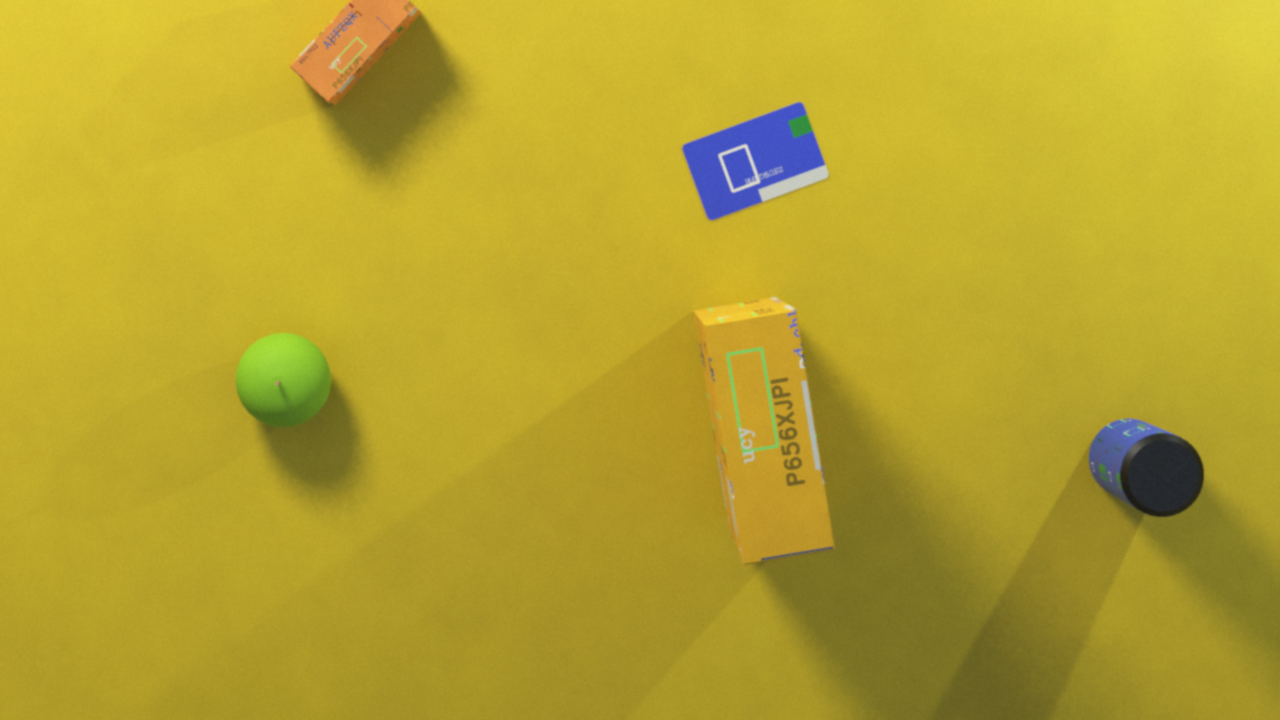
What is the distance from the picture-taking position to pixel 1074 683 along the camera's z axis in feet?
6.819

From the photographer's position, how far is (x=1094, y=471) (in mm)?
2048

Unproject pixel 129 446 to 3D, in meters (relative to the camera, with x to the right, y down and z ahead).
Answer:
(-0.341, 0.058, 2.062)

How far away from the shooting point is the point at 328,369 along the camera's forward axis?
2028 mm

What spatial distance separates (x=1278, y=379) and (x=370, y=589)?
0.625 metres

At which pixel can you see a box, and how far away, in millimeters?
(764,430), 1846 millimeters

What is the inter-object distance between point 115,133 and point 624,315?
0.359 m

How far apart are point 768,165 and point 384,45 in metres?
0.267

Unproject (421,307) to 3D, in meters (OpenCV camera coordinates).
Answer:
(-0.146, -0.035, 2.059)

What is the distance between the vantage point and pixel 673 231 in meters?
2.059

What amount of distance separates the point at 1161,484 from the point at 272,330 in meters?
0.594

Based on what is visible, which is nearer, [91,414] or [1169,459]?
[1169,459]

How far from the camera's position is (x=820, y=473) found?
6.063ft

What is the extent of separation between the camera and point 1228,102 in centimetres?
205.9

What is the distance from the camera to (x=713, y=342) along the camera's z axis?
184.3 centimetres

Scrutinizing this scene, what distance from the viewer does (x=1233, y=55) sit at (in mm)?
2057
